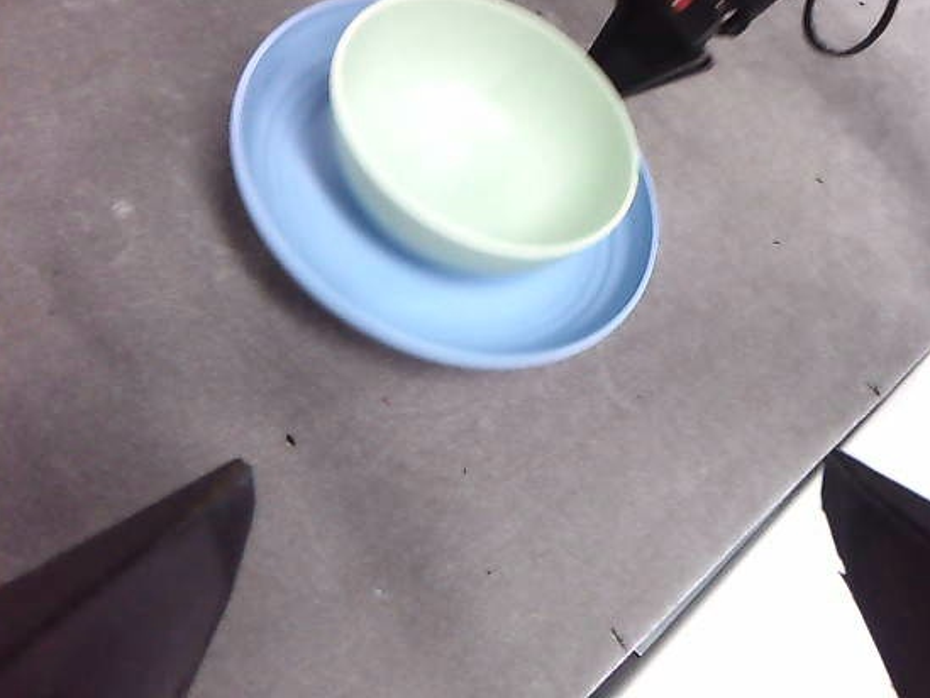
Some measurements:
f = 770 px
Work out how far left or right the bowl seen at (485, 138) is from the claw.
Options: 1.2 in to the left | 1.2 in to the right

1.2 in to the left

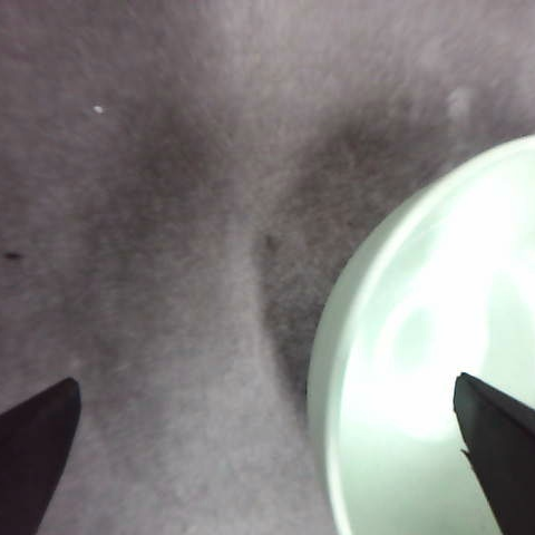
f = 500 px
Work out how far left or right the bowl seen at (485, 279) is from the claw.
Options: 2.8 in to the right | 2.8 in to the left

2.8 in to the right

